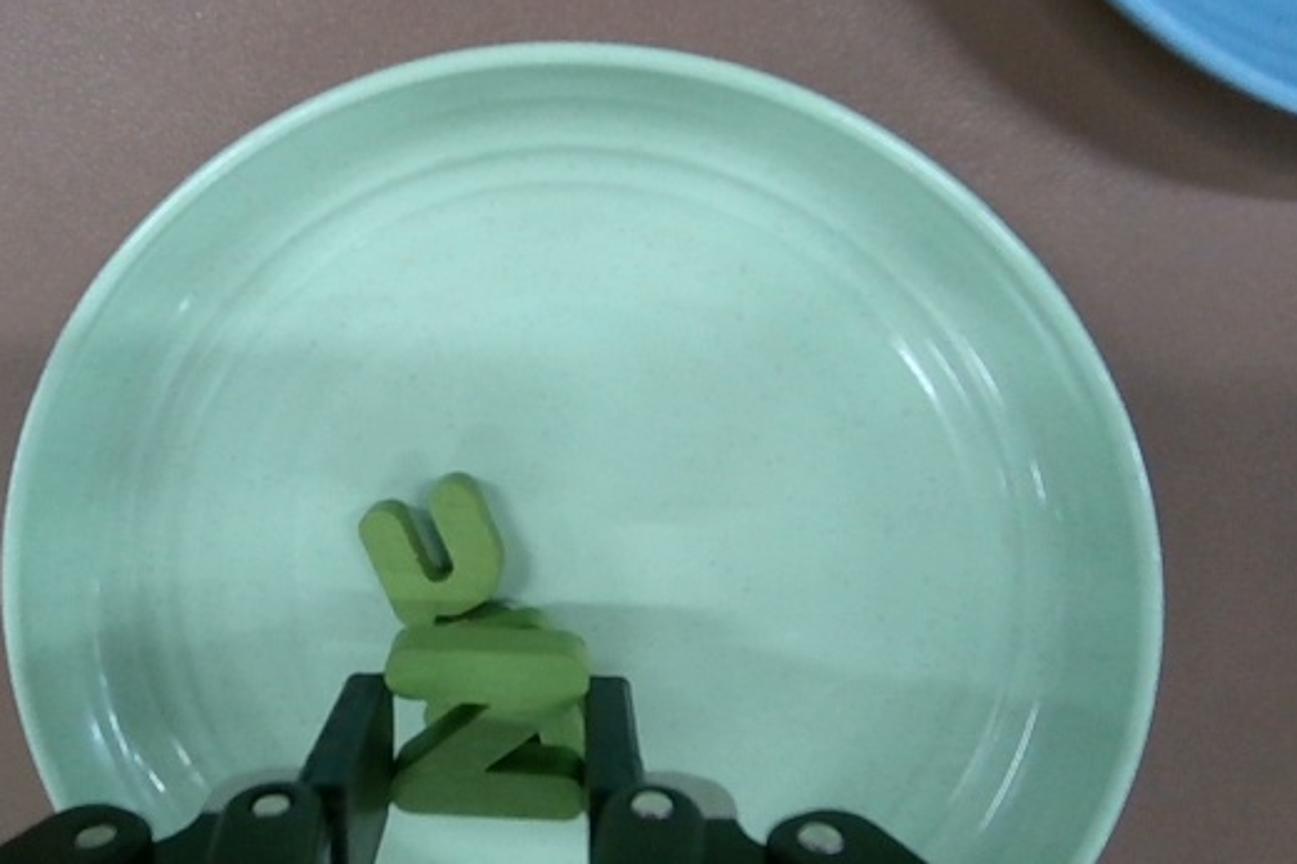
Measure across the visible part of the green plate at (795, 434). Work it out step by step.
Actual size ≈ 18.4 cm
Opposite edges: (36, 396), (1154, 529)
Size in the image = √((1154 − 36)² + (529 − 396)²) = 1126 px
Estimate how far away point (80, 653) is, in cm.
18.0
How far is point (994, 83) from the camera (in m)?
0.169
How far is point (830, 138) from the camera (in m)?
0.148
